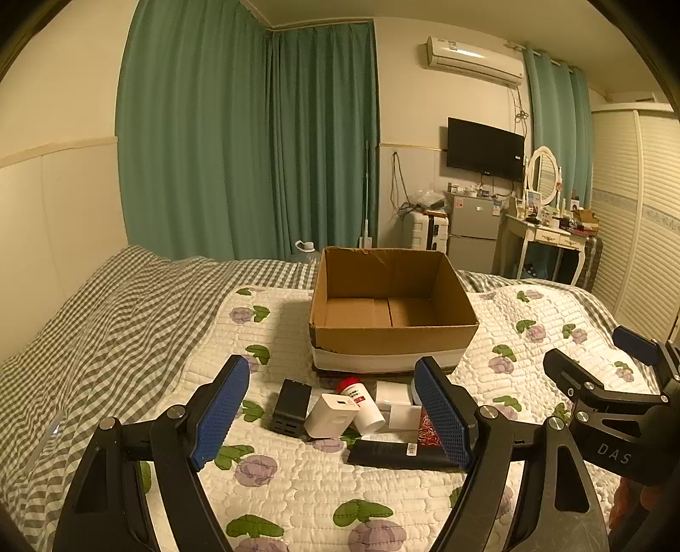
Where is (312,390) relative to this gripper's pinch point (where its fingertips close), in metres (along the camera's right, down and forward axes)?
(-0.024, 0.106, 0.219)

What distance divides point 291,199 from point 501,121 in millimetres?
2059

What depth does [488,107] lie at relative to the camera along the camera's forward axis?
4.960 feet

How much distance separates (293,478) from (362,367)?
169 millimetres

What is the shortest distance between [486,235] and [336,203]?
1262 millimetres

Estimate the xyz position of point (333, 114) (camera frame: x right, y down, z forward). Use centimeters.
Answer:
(3.2, -148.1, 183.4)

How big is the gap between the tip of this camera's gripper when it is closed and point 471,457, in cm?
8.6

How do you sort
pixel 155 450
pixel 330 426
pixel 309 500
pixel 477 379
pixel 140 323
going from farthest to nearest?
pixel 140 323 → pixel 477 379 → pixel 330 426 → pixel 309 500 → pixel 155 450

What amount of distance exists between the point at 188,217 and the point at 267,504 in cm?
133.7

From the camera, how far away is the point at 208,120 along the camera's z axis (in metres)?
1.128

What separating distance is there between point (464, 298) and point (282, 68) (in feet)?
8.209

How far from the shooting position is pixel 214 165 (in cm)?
128.9

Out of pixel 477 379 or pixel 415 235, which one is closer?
pixel 477 379

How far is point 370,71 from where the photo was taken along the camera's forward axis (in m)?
1.623

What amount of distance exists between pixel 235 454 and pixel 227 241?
149.9 cm

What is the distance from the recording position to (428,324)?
44.1 centimetres

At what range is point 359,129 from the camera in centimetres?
190.1

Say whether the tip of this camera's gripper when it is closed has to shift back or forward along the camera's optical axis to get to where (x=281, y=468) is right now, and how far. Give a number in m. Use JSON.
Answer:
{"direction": "forward", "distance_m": 0.095}

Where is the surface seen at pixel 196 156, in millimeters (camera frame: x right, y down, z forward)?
(-700, -708, 1117)

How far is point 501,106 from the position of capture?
4.823 ft

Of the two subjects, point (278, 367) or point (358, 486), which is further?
point (278, 367)

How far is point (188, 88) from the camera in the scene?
35.25 inches

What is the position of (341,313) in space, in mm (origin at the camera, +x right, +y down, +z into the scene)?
(20, 41, 473)

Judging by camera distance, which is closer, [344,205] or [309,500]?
[309,500]

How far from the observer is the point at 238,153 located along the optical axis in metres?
1.502

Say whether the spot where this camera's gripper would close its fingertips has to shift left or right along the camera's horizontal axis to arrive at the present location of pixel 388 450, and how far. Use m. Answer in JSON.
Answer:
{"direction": "right", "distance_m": 0.062}

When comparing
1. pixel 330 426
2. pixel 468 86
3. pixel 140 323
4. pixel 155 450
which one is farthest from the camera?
pixel 468 86
